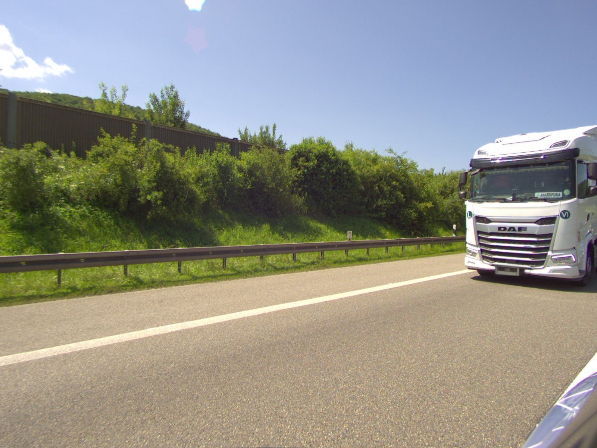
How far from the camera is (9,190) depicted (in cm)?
914

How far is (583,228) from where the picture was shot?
899 cm

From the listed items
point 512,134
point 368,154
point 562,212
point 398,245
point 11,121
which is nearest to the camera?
point 562,212

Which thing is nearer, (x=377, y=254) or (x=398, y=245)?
(x=377, y=254)

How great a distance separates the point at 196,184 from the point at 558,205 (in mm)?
10362

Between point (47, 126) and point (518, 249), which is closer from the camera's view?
point (518, 249)

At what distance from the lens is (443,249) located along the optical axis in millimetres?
18311

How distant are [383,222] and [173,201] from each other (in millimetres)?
13226

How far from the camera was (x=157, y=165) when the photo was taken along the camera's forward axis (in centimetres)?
1200

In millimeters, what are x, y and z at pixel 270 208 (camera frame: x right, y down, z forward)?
(-1345, -730, 17568)

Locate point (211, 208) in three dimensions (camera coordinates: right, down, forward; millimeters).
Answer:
(-3575, -613, 14878)

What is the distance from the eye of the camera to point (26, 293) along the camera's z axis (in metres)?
6.48

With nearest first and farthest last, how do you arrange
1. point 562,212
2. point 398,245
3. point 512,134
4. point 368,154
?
point 562,212, point 512,134, point 398,245, point 368,154

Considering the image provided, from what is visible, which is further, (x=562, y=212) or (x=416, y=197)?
(x=416, y=197)

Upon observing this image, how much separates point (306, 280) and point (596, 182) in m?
7.63

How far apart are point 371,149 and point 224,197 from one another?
37.8ft

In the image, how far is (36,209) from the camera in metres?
10.2

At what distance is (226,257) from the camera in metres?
9.98

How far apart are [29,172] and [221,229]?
21.0 ft

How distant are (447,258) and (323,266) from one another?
621cm

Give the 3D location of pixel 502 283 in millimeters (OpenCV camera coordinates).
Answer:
(4790, 1360, 9149)

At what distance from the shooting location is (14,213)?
965 centimetres

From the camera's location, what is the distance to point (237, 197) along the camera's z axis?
15810 mm
